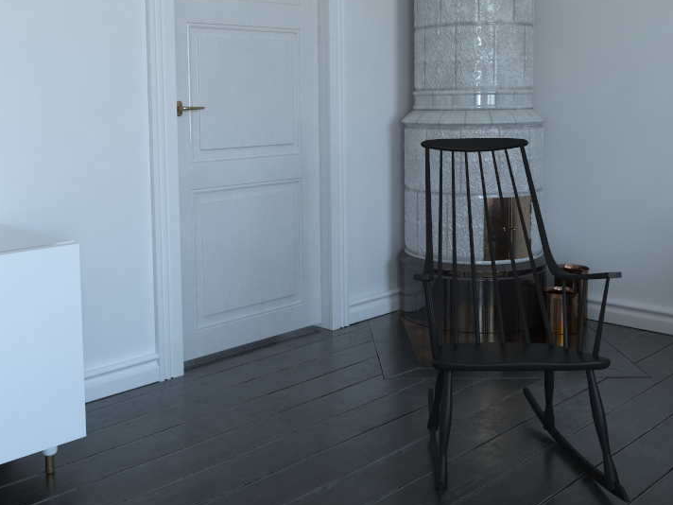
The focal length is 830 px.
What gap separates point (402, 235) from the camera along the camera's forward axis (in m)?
4.60

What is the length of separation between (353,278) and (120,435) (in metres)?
1.71

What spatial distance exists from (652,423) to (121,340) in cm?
201

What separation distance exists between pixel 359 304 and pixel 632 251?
54.3 inches

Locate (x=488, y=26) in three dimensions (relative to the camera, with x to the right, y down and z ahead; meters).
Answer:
(0.73, -1.09, 3.98)

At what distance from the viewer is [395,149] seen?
4.47 metres

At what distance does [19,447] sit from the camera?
247 centimetres

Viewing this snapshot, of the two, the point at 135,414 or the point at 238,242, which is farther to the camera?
the point at 238,242

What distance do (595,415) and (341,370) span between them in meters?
1.33

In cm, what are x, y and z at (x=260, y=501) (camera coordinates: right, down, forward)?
(-22, 72, 249)

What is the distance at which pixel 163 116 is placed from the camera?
131 inches

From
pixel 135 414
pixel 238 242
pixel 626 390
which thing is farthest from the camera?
pixel 238 242

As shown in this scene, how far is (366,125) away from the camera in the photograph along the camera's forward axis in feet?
14.0

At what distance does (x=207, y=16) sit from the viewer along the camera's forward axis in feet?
11.5

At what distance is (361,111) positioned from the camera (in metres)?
4.23

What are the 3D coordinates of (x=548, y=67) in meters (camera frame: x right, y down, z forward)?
(1.12, -0.97, 4.38)

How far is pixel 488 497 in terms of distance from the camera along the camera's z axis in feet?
8.31

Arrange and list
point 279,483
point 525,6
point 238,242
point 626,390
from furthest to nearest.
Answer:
point 525,6 > point 238,242 > point 626,390 > point 279,483

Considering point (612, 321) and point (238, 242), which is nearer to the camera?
point (238, 242)

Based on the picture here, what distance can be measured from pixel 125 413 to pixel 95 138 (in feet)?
3.42

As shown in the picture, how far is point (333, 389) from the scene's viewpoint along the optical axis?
11.2 ft

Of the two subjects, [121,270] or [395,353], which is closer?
[121,270]

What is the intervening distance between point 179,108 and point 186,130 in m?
0.11
